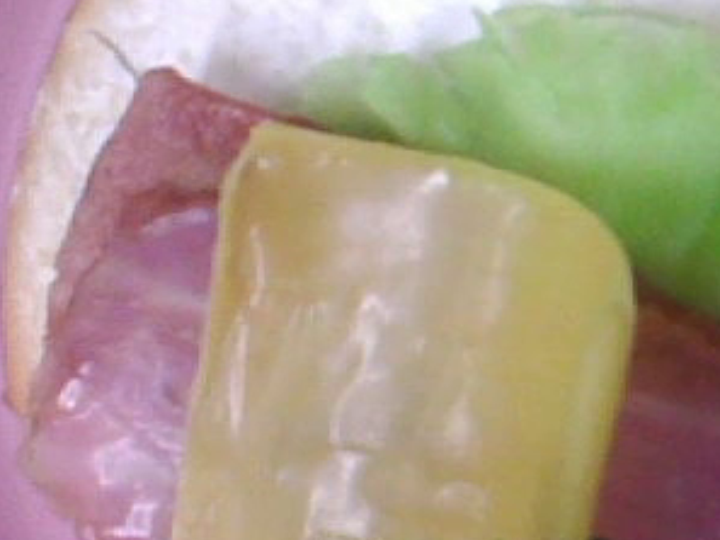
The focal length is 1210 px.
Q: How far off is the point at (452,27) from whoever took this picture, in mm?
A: 142 millimetres
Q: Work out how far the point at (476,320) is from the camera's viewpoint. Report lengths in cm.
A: 12.1 centimetres
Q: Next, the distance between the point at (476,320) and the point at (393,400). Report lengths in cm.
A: 1.2 centimetres
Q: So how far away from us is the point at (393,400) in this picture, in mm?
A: 125 millimetres
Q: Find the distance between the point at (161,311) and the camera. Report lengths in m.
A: 0.151 metres
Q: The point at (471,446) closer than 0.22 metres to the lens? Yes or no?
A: yes
